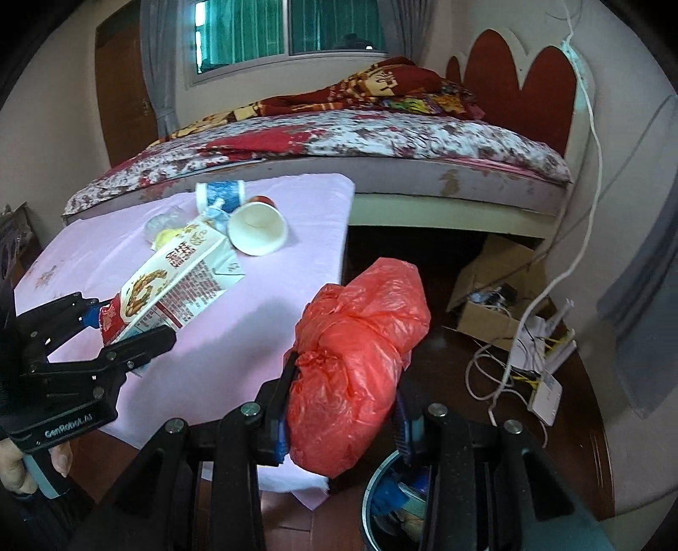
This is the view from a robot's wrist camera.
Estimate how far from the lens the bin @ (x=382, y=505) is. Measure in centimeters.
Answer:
~37.6 cm
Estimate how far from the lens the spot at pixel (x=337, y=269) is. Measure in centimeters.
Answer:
~29.6 cm
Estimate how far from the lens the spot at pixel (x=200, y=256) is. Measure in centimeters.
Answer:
~14.1 cm
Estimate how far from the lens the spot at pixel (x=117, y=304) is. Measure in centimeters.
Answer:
~13.1 cm
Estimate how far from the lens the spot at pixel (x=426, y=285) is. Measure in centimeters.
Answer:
~90.4 cm
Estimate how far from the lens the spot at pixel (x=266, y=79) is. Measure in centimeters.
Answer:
~141.0 cm
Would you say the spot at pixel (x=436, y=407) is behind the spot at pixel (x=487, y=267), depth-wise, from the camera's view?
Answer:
no
